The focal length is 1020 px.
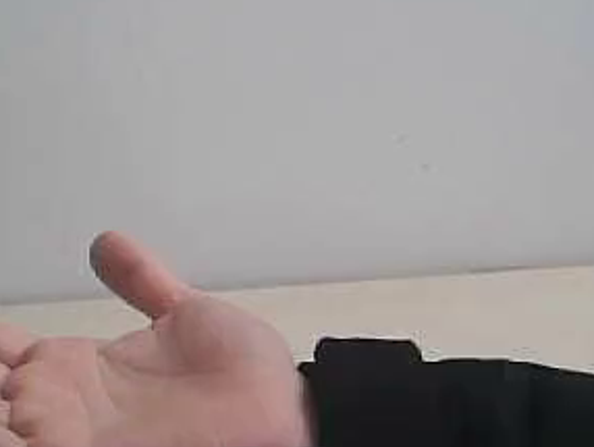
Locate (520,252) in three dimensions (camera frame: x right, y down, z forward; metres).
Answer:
(0.151, 0.020, 0.697)

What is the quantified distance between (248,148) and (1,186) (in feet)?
0.548

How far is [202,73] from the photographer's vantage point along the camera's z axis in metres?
0.646

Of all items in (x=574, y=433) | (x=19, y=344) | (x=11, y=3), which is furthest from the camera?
(x=11, y=3)

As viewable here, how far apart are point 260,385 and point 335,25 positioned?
366 millimetres

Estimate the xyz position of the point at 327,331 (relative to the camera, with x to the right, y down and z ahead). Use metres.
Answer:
(0.018, 0.066, 0.627)

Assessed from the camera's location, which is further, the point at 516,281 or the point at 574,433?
the point at 516,281

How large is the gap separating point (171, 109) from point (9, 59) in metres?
0.105

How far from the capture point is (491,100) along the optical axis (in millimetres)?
653

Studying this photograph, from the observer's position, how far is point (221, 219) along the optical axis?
68.6cm

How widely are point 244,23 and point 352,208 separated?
0.142 m

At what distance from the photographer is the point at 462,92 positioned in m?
0.651

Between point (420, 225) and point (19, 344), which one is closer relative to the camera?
point (19, 344)

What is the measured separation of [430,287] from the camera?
670mm

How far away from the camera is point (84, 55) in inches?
25.23

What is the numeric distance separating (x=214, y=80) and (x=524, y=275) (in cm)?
23.9

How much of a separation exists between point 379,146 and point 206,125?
112 mm

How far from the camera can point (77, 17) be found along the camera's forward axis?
631 millimetres

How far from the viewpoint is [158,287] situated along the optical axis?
34.7cm

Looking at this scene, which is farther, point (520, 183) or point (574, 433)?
point (520, 183)

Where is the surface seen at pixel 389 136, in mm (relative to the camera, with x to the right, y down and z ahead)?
(60, -56, 662)

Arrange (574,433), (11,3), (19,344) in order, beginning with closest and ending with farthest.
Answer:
(574,433) < (19,344) < (11,3)

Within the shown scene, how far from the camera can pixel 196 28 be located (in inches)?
24.94
